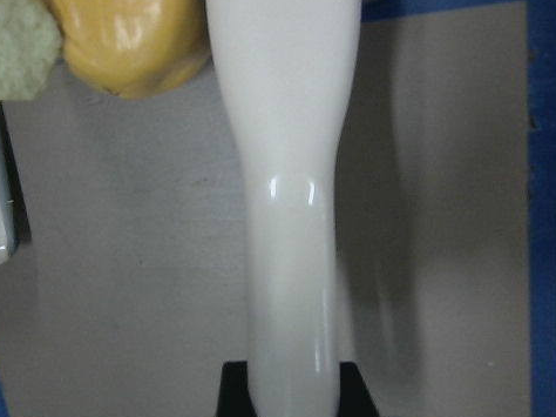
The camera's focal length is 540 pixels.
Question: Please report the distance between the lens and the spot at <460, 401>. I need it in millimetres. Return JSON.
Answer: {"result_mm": 213}

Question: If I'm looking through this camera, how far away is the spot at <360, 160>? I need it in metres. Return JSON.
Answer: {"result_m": 0.194}

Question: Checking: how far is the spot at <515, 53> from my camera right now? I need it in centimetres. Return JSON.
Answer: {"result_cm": 17.7}

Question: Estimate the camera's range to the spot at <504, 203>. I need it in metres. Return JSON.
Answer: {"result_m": 0.190}

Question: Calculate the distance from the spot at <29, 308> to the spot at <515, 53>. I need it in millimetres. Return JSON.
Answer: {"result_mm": 215}

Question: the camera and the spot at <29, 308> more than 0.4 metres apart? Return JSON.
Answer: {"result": false}

